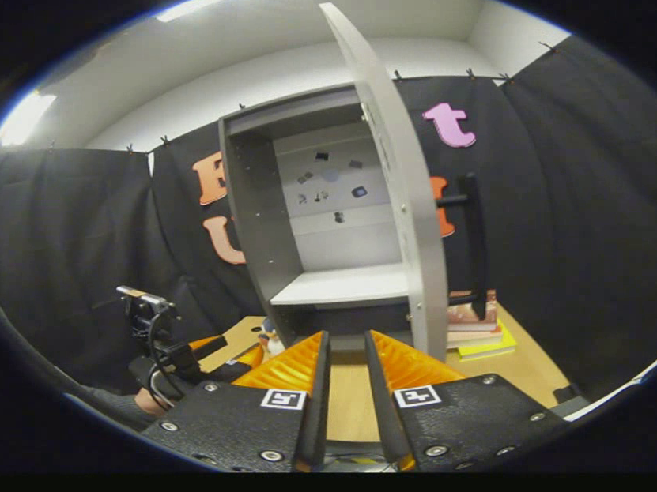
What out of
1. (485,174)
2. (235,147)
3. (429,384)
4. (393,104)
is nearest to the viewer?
(429,384)

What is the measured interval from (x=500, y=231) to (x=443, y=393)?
1.176m

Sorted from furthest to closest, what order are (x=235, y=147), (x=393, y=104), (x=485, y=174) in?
(x=485, y=174)
(x=235, y=147)
(x=393, y=104)

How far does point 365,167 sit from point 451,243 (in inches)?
21.63

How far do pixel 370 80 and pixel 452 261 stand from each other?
1088 millimetres

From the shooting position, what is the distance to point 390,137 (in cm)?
14.5

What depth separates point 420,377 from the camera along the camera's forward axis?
0.087 meters

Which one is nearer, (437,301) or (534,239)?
(437,301)

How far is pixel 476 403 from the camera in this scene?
0.179 feet

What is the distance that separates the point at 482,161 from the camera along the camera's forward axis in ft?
3.071

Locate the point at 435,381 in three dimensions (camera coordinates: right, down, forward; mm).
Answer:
(42, 63, 81)

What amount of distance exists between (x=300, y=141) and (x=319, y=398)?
101.8cm

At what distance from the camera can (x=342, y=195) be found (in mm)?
971

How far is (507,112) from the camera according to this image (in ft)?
2.771

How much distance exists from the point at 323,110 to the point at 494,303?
97.5cm

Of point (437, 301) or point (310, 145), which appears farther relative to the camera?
point (310, 145)

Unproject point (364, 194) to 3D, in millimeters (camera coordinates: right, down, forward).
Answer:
(142, -229, 963)

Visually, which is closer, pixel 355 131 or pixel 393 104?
pixel 393 104

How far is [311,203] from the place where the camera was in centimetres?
99.2

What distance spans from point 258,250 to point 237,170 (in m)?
0.291

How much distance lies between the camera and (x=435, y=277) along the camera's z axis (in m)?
0.160

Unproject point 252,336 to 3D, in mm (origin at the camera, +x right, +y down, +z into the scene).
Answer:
(-347, 469, 1040)

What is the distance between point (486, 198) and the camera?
37.73 inches
